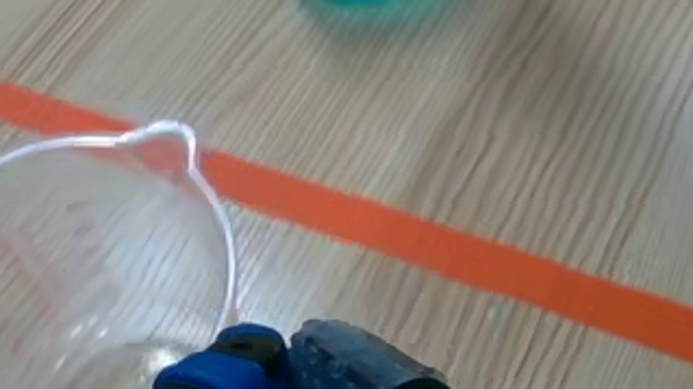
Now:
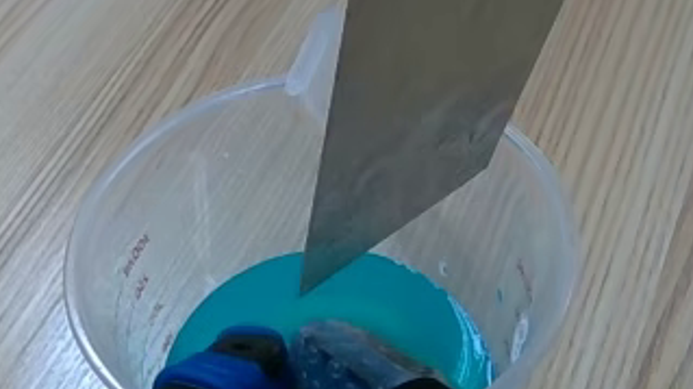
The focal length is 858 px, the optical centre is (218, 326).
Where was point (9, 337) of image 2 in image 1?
out of view
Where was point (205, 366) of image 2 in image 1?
on the gripper
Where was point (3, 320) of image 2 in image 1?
out of view
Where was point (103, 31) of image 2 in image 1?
out of view
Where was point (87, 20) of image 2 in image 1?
out of view
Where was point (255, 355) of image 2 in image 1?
on the gripper
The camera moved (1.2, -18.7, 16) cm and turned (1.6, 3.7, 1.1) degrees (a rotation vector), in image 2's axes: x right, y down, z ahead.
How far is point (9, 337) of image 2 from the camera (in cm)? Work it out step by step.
Match in image 1: out of view, so can't triangulate
Estimated depth ≈ 26.4 cm
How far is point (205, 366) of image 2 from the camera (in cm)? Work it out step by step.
Match in image 1: it moves with the camera, so can't triangulate
Estimated depth ≈ 11.0 cm
